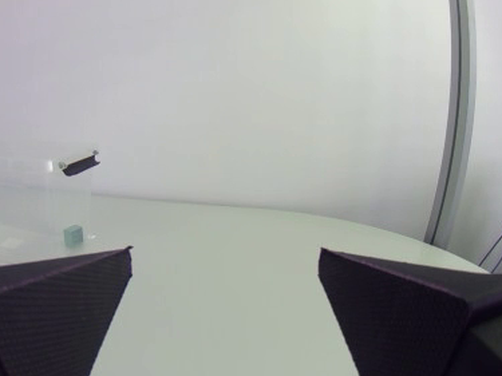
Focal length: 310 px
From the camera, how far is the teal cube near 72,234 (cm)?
Roughly 46.6 cm.
